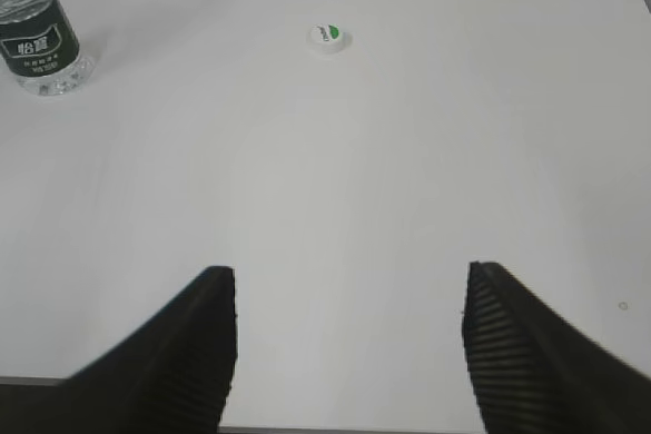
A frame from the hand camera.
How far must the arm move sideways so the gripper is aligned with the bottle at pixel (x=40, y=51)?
Maybe 22.9 centimetres left.
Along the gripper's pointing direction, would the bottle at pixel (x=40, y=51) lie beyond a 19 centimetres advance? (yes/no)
yes
